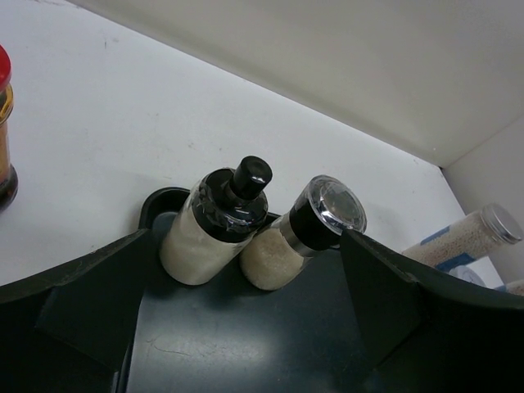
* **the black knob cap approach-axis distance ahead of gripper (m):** 0.072
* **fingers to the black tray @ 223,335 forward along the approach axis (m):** 0.009
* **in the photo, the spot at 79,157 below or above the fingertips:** above
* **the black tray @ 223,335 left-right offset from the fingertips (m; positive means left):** +0.026
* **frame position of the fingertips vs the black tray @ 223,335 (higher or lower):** higher
